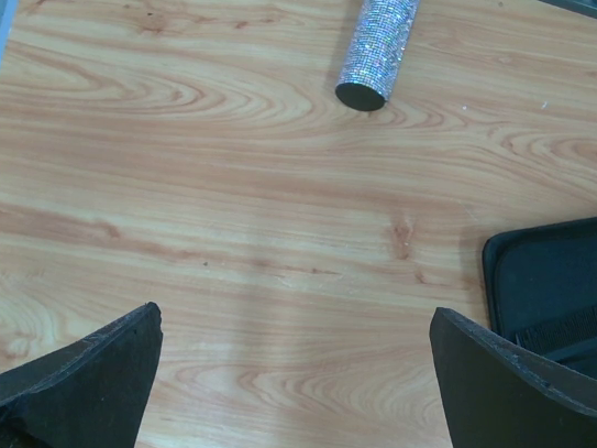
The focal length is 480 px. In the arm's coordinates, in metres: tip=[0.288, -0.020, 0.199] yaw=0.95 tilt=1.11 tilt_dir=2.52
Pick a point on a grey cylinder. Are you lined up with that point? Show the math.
Grey cylinder: pixel (374, 78)
Where the gripper would land if it went straight down: (290, 346)
Gap right in the image ~ 0.055 m
Gap up in the image ~ 0.183 m
Image right, in the arm's axes = (cos(yaw), sin(yaw)) = (cos(0.95), sin(0.95)) = (0.582, 0.813)
Image up, in the arm's axes = (-sin(yaw), cos(yaw)) = (-0.813, 0.582)
Move = gap right * image right + gap up * image up = 0.055 * (0.582, 0.813) + 0.183 * (-0.813, 0.582) = (-0.117, 0.151) m
Goal = tip + move = (0.288, -0.020) + (-0.117, 0.151) = (0.171, 0.131) m
Distance to move = sqrt((-0.117)**2 + 0.151**2) = 0.191 m
Lined up (within 0.02 m)? 0.191 >= 0.02, so no
